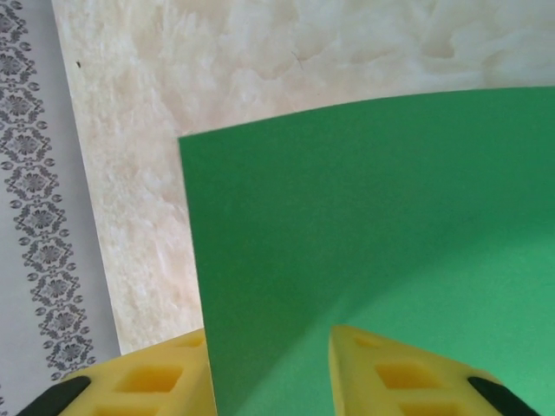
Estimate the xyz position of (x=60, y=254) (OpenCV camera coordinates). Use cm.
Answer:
(-36.0, 7.1, 55.9)

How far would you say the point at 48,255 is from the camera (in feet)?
1.798

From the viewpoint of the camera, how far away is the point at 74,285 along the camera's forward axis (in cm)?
57.4

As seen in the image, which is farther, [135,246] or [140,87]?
[135,246]

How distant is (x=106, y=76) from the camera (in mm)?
409

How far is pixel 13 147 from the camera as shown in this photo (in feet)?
1.679

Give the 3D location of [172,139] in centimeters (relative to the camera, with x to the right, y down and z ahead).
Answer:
(-9.9, -6.8, 32.0)

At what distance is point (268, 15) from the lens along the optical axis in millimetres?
207

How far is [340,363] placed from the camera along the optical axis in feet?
0.244

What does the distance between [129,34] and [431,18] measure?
310mm

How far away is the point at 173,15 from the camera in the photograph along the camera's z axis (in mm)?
279

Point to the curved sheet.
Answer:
(363, 217)

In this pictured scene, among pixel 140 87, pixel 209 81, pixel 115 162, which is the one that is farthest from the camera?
pixel 115 162

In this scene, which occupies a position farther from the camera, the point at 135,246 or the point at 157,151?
the point at 135,246

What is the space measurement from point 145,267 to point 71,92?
0.307 meters

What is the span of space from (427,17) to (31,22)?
61.2 centimetres

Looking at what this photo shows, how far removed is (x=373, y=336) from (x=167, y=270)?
340 millimetres

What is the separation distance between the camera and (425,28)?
14.6 cm
